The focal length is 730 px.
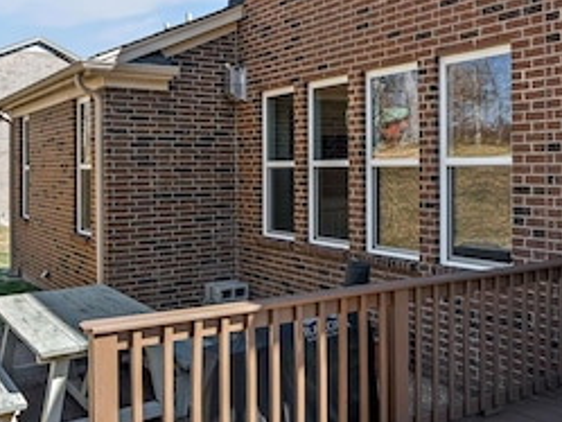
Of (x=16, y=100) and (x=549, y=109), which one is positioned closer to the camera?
(x=549, y=109)

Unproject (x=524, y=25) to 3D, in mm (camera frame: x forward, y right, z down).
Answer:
(5197, 1794, -1376)

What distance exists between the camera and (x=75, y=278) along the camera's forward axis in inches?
441

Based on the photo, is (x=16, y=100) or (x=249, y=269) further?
(x=16, y=100)

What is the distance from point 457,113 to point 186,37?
460 cm

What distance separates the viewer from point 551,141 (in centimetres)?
500

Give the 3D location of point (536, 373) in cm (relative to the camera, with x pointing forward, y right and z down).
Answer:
(467, 170, 109)

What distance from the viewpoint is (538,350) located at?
4658 millimetres

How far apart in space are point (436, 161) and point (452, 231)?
62 cm

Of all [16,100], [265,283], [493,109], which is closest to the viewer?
[493,109]

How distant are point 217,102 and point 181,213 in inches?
59.3

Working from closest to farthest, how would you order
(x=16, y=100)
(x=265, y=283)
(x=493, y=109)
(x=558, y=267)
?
(x=558, y=267)
(x=493, y=109)
(x=265, y=283)
(x=16, y=100)

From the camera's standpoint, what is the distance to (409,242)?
6808mm

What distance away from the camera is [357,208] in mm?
7471

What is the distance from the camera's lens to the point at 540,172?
201 inches

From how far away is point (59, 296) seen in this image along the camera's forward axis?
26.9 ft

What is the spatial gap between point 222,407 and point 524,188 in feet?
9.39

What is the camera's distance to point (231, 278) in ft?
33.0

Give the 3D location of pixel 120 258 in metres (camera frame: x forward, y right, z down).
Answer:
(9.49, -1.84, 0.57)

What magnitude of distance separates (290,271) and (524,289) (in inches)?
183

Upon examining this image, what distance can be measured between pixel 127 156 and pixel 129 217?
0.73 metres

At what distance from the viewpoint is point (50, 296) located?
8.21 meters

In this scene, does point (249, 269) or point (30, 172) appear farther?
point (30, 172)
